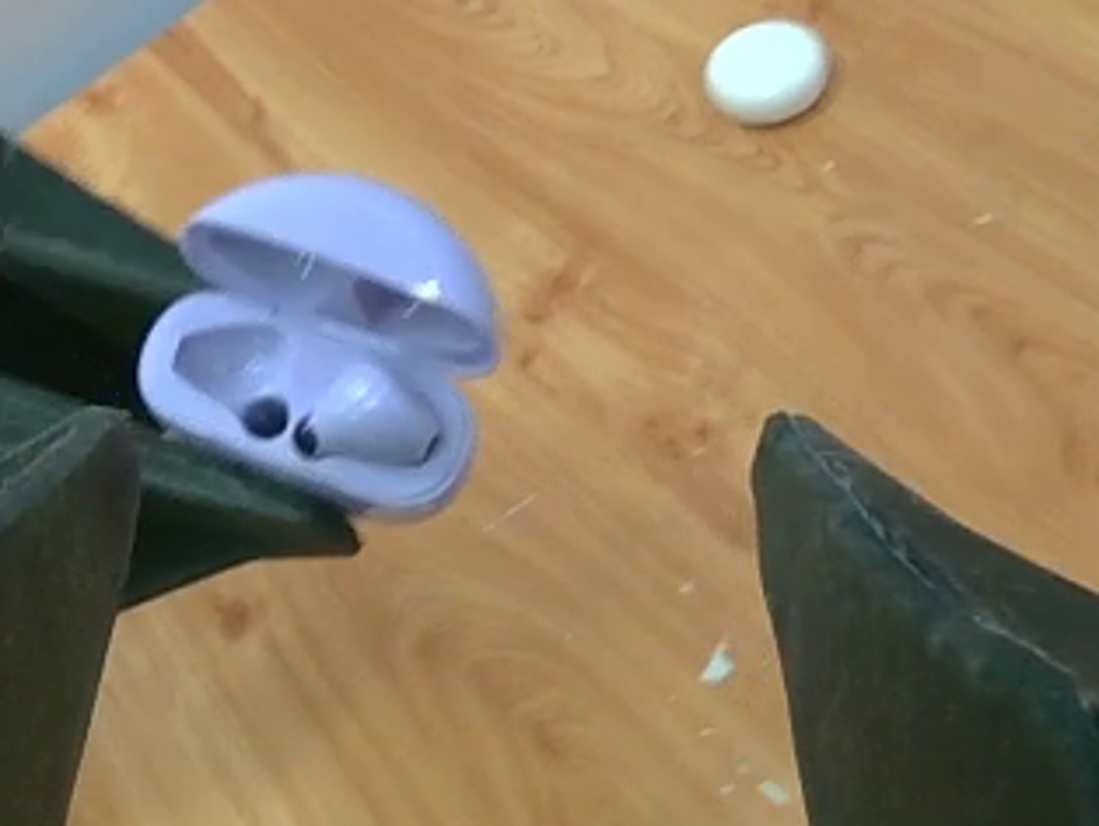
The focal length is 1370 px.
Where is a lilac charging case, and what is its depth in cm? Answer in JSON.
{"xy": [351, 306], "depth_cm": 18.7}
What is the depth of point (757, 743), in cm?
39.7
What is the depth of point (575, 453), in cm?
48.3
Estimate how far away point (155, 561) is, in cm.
23.0
